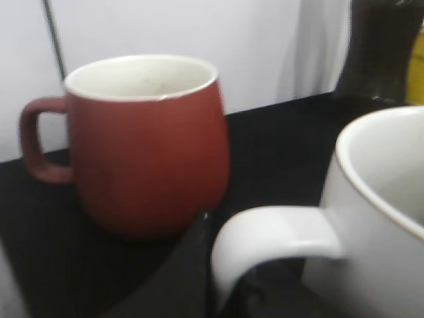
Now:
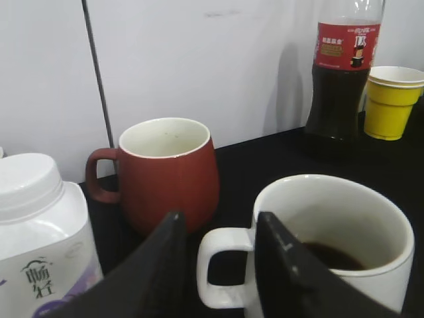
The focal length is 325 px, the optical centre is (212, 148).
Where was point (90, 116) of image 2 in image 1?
[36, 59]
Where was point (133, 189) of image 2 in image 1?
[90, 156]
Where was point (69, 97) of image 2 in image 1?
[3, 27]
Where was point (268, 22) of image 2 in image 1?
out of view
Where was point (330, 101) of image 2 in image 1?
[376, 48]
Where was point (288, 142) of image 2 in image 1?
[310, 110]
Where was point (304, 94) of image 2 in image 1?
[328, 51]
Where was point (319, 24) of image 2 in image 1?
out of view
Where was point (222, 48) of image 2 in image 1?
out of view
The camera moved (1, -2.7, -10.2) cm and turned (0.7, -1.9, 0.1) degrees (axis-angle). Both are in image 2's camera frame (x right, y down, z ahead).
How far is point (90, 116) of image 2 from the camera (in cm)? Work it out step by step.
Match in image 1: (36, 59)
Lens distortion: small
Corrected for the turn = (36, 59) rotated by (-0.7, 1.9, -0.1) degrees = (50, 65)
Parallax in y = 65 - 116 = -51 px
Pixels from centre = 65 - 148 = -83 px
Depth = (focal length · move down - pixels from centre · move ahead) / parallax = (325 · (-2.7) - (-83) · (-10.2)) / (-51) = (-877.5 - 846.6) / (-51) = -1724.1 / (-51) = 33.8 cm
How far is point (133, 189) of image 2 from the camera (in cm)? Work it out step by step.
Match in image 1: (90, 156)
Lens distortion: small
Corrected for the turn = (90, 156) rotated by (-0.7, 1.9, -0.1) degrees = (102, 160)
Parallax in x = 102 - 133 = -31 px
Pixels from centre = 102 - 212 = -110 px
Depth = (focal length · move right - pixels from centre · move ahead) / parallax = (325 · 1 - (-110) · (-10.2)) / (-31) = (325 - 1122) / (-31) = -797 / (-31) = 25.7 cm
